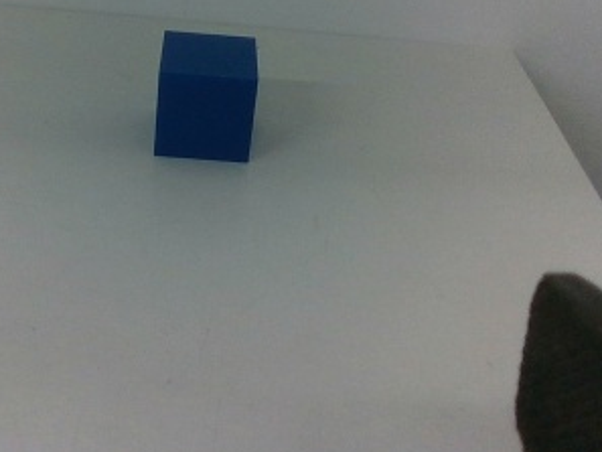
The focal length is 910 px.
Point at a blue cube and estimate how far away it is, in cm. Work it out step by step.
Location: (209, 61)
Edges: (202, 159), (211, 36)
Size in the image = √((211 − 202)² + (159 − 36)²) = 123 px
Real size ≈ 6.8 cm
Distance from the camera = focal length × real size / size in the image = 910 × 6.8 / 123 = 50.3 cm
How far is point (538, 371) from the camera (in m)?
0.114
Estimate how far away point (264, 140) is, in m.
0.516
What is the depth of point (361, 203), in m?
0.467
